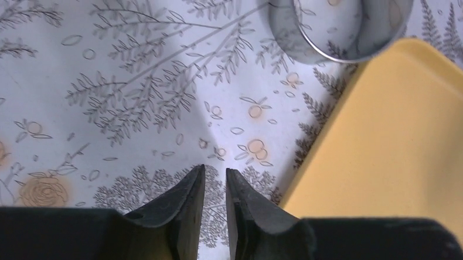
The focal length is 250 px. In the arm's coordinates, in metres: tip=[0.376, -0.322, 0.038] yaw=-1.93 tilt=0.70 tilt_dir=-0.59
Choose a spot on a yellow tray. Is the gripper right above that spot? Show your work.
Yellow tray: pixel (382, 169)
Going straight down, the gripper lands at: (207, 163)
Offset right in the picture ≈ 0.138 m
Offset up in the picture ≈ -0.011 m
Picture right, in the arm's axes = (cos(yaw), sin(yaw)) = (cos(-1.93), sin(-1.93)) = (-0.352, -0.936)
Picture up, in the arm's axes = (-sin(yaw), cos(yaw)) = (0.936, -0.352)
Move = offset right * picture right + offset up * picture up = 0.138 * (-0.352, -0.936) + (-0.011) * (0.936, -0.352) = (-0.059, -0.125) m
Target = tip + move = (0.376, -0.322) + (-0.059, -0.125) = (0.317, -0.447) m
Distance to move = sqrt((-0.059)^2 + (-0.125)^2) = 0.138 m
Lined up (within 0.02 m)? 0.138 >= 0.02, so no
